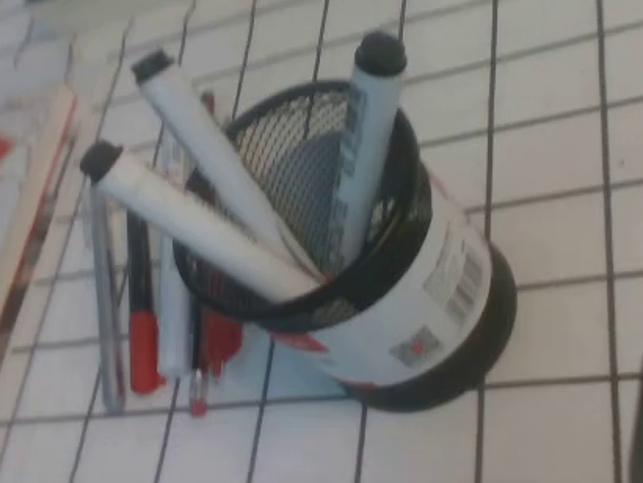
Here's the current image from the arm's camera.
[request] Any holder in view?
[reply] Yep.
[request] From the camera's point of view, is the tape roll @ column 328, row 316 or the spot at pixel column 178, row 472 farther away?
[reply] I can't spot any tape roll.
[request] Distance from the spot at pixel column 417, row 112 to the spot at pixel column 94, row 248? Round it.
[reply] Around 7 inches.
[request] From this vantage point, how far off is the spot at pixel column 342, row 480? Round it.
[reply] 14 inches from the camera.
